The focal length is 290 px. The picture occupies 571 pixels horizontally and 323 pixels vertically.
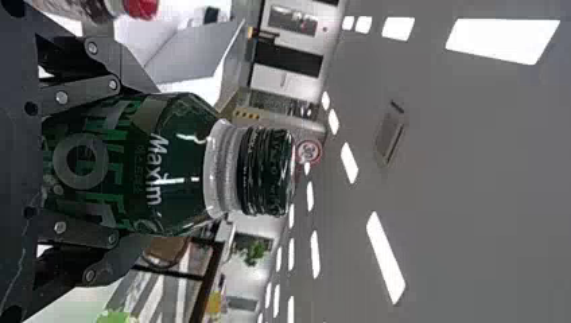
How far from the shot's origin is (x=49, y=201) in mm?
117

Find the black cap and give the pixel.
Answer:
(268, 171)

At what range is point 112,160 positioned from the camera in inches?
4.42
